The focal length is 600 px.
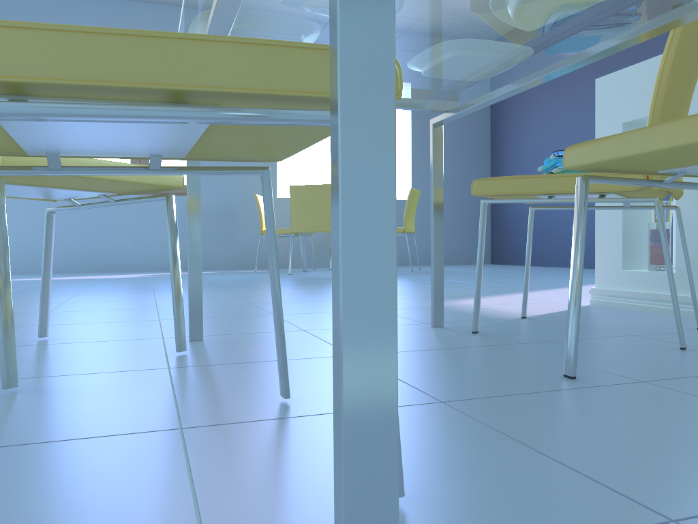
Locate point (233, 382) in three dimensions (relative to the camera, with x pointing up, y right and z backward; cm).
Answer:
(-19, -19, -98)

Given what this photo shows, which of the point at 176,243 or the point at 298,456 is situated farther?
the point at 176,243

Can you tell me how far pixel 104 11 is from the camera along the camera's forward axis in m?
5.52

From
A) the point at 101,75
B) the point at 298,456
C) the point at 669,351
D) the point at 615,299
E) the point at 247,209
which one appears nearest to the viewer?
the point at 101,75

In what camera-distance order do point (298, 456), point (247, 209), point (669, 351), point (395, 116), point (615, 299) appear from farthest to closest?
point (247, 209) > point (615, 299) > point (669, 351) > point (298, 456) > point (395, 116)

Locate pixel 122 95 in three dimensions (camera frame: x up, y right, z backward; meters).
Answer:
(0.13, -0.17, -0.46)

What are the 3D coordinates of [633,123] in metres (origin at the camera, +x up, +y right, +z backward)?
(0.46, 0.95, -2.02)

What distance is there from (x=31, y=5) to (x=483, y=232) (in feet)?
17.8

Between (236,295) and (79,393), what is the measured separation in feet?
5.97

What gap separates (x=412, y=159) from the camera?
6.52 m

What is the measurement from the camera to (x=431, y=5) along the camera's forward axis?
909 mm

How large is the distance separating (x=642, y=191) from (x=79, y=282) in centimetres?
359

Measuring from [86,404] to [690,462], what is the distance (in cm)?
75

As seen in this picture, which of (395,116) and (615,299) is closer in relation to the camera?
(395,116)

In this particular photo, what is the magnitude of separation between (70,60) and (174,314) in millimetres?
869

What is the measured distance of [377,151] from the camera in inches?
12.3

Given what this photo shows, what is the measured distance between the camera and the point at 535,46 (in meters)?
1.10

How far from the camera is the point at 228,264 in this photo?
19.4 feet

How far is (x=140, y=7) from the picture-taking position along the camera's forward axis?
18.4 ft

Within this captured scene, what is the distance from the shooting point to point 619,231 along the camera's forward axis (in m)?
2.04

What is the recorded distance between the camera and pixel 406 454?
2.07 feet

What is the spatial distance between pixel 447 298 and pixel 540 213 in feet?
12.7

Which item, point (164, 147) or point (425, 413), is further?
point (425, 413)
